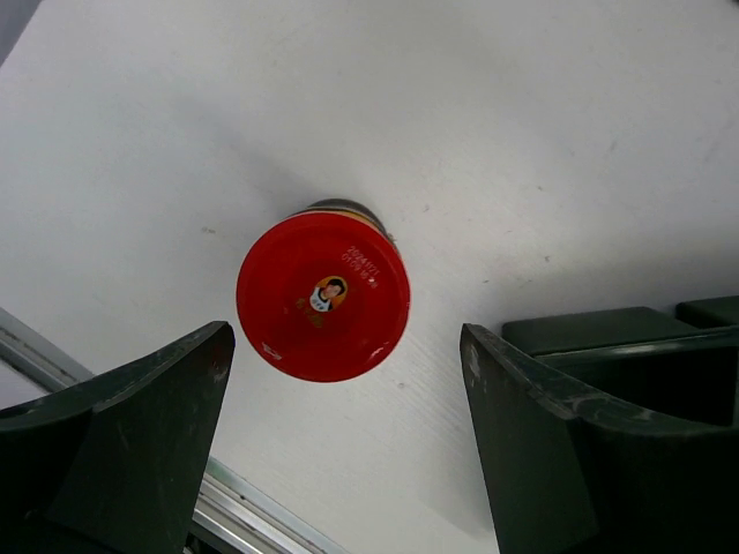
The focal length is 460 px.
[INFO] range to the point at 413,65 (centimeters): 27.7
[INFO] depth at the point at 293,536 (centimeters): 35.1
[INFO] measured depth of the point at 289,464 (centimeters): 33.4
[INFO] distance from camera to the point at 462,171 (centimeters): 29.1
